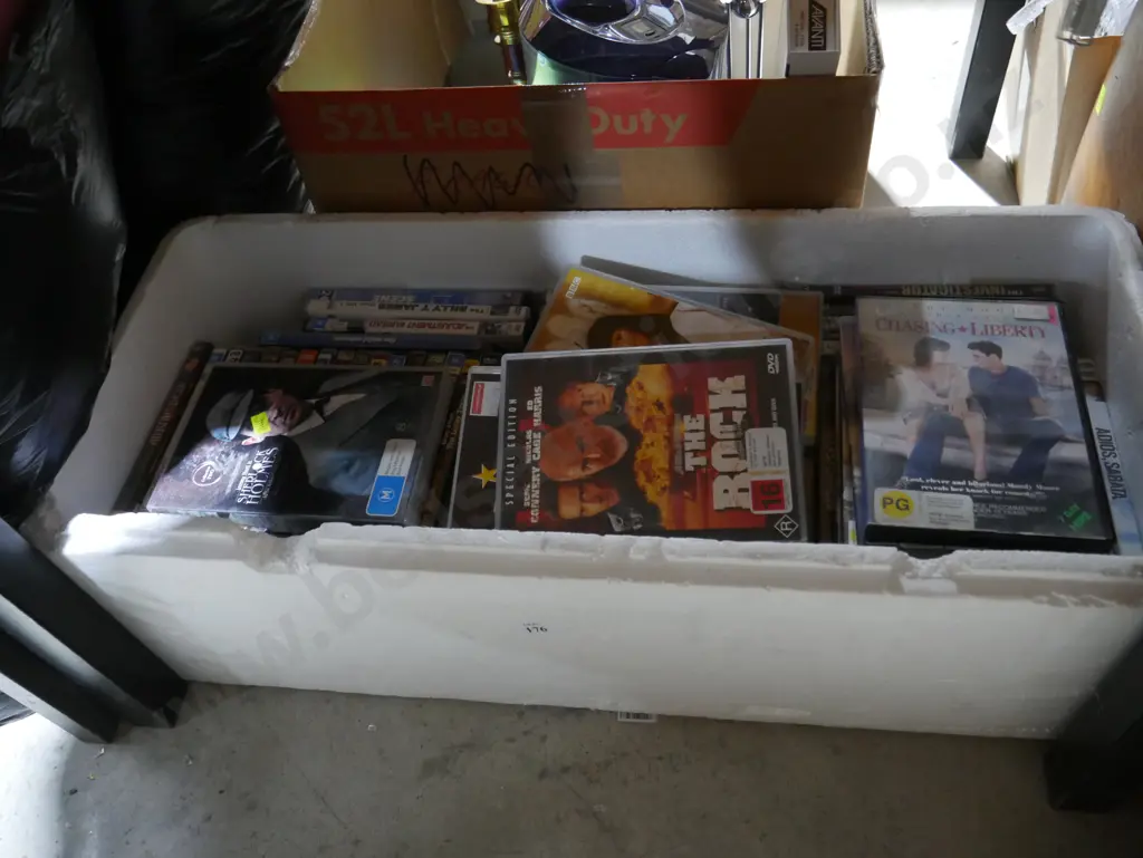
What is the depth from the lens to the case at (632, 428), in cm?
58.6
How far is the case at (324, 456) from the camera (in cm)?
67.9
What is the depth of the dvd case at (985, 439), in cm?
60.1
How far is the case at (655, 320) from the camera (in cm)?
63.9
